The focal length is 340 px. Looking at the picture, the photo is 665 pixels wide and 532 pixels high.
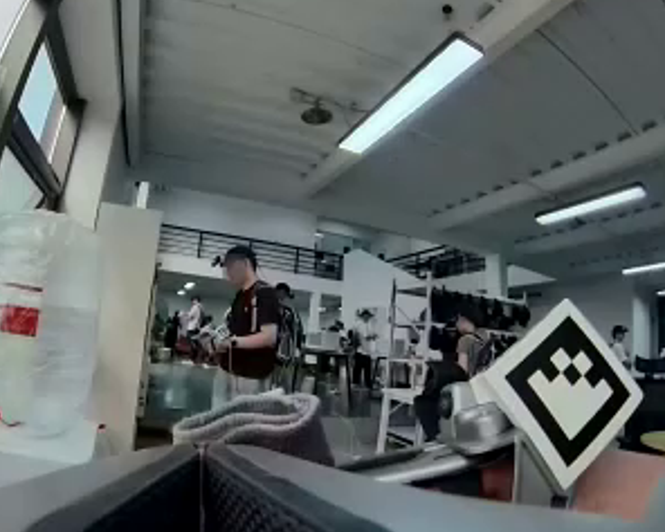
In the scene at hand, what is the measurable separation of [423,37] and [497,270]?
3781 mm

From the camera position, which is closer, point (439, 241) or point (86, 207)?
point (86, 207)

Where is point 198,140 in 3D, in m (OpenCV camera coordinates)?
(-1.172, -1.201, 2.895)

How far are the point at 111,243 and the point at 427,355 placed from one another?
10.565ft

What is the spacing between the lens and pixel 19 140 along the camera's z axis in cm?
97.7

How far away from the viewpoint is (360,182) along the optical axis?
12.599 ft

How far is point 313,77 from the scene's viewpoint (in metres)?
2.272

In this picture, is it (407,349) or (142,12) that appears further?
(407,349)

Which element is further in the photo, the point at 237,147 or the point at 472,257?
the point at 472,257

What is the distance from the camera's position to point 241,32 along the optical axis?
181.3cm

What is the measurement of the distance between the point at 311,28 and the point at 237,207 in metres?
2.510

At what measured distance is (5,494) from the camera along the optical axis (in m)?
0.044

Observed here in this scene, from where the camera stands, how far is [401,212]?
4.491m

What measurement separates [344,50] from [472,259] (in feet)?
13.196

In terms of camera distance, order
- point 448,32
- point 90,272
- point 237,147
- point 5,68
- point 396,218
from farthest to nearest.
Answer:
point 396,218 > point 237,147 > point 448,32 > point 5,68 > point 90,272

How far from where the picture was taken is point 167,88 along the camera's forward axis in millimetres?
2174

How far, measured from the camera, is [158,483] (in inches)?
2.83

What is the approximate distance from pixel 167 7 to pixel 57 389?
2075mm

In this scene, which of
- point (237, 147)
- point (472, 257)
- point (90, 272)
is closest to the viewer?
point (90, 272)

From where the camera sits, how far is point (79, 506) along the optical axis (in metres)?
0.050

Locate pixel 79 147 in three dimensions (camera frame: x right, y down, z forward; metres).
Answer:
(-1.575, -0.826, 1.724)

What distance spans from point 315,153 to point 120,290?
225.5cm

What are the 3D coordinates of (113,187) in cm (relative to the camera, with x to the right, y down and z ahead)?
(-156.9, -61.7, 211.4)
